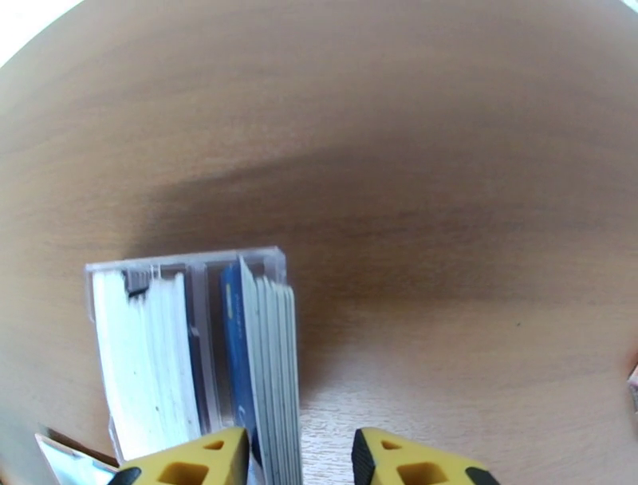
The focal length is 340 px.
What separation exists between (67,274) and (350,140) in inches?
7.94

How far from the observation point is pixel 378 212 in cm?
15.6

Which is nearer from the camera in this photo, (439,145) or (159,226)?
(439,145)

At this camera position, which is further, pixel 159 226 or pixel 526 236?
pixel 159 226

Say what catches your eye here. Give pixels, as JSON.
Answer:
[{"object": "credit cards", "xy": [270, 359]}, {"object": "small clear rack", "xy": [159, 267]}]

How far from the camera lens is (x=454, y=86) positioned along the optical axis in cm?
14.9

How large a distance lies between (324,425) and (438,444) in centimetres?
6.4

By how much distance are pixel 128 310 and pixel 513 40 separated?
253mm

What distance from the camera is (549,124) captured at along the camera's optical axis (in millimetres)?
140

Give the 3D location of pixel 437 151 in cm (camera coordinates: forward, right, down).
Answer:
(15.1, 6.1, -5.5)

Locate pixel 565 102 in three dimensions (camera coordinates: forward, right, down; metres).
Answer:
(0.138, 0.154, -0.099)

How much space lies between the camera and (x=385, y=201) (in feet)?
0.509

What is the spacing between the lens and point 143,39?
0.176m

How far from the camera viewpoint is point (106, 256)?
178 millimetres

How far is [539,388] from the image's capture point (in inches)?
5.67

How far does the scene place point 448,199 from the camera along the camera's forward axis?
151 millimetres

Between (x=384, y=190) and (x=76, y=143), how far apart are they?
0.214 metres
